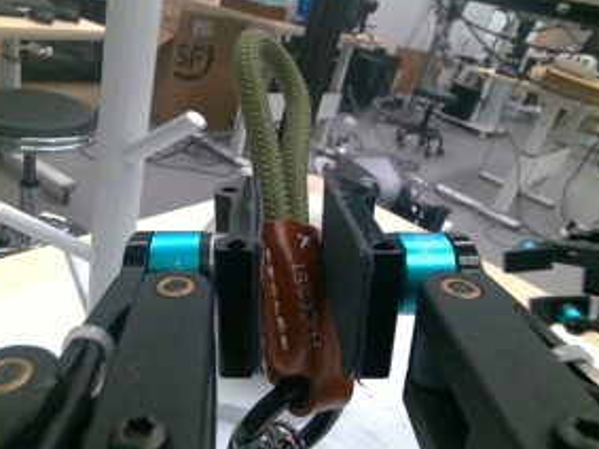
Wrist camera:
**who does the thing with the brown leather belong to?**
can't tell from the photo

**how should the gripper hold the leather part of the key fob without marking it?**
squeeze it gently between the flat pads, with just enough force that it doesn't slip.

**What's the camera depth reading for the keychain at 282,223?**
approximately 0.11 m

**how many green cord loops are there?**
just one

